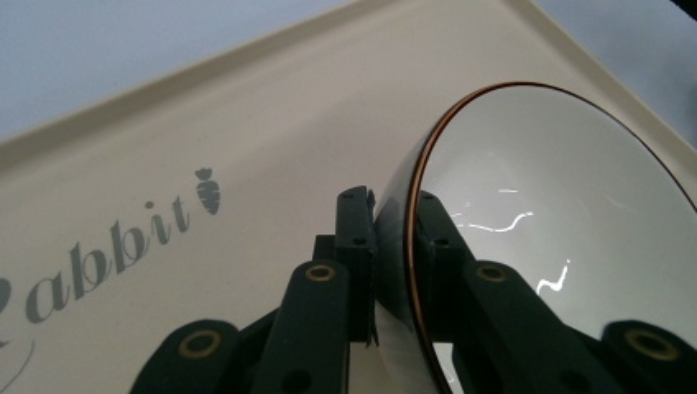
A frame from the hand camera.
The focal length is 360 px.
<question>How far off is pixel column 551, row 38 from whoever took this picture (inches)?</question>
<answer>10 in</answer>
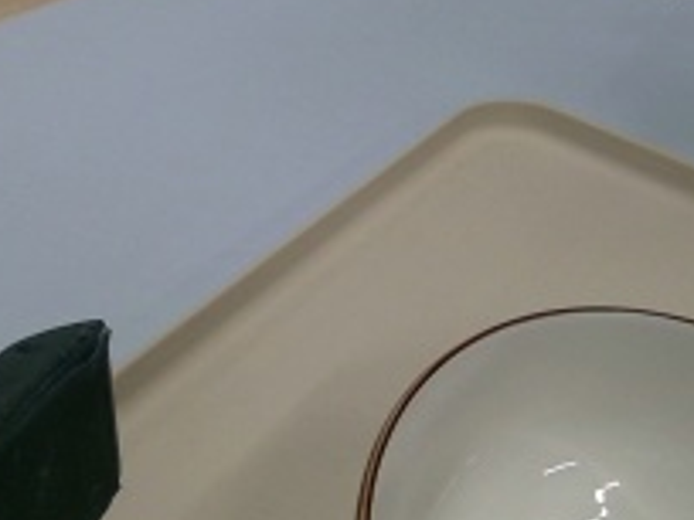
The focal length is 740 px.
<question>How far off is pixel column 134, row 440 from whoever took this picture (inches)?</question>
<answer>8 in</answer>
